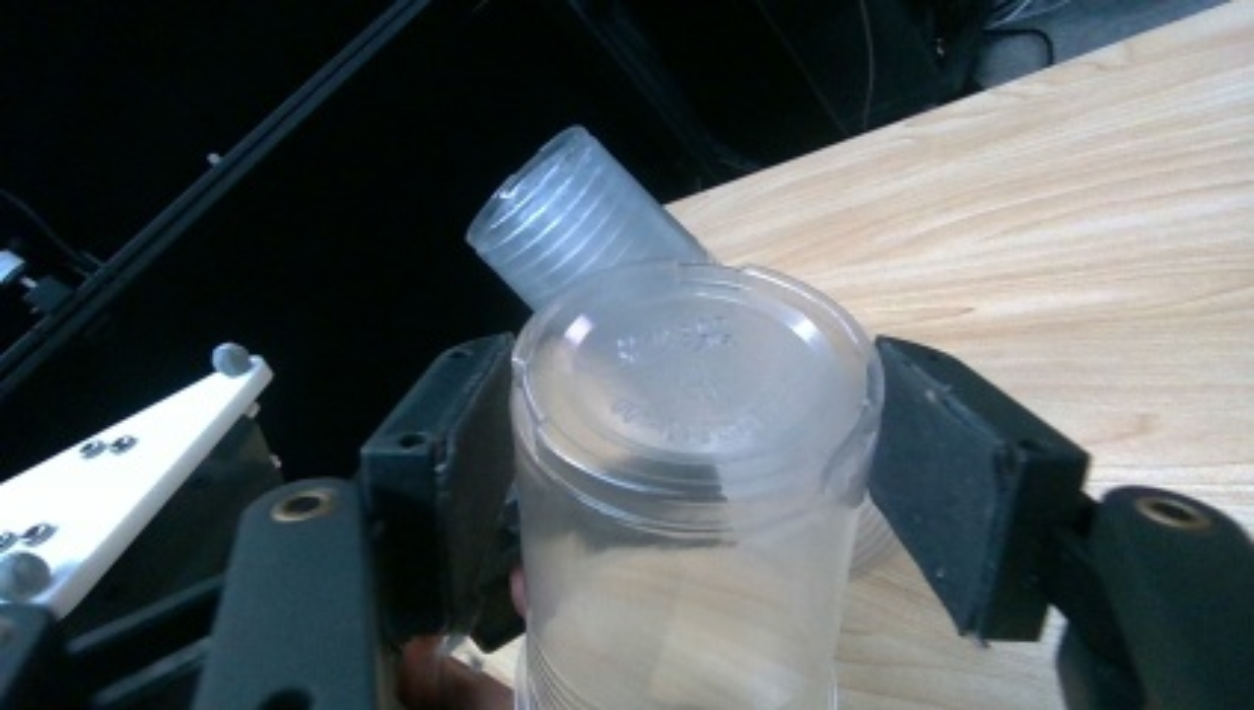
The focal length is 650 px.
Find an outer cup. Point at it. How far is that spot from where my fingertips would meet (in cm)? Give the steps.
Where the fingertips would meet: at (676, 391), depth ≈ 11.2 cm
Outer cup: at (699, 377), depth ≈ 8.9 cm
Ahead = object depth - fingertip depth = 8.9 - 11.2 = -2.3 cm
Right of the fingertips ≈ 0.1 cm
Down from the fingertips ≈ -0.3 cm
Total distance = sqrt(ahead^2 + right^2 + down^2) = sqrt((-2.3)^2 + 0.1^2 + (-0.3)^2) = 2.3 cm
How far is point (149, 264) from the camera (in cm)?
101.0
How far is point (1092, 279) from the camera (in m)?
0.259
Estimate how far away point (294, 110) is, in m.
1.107
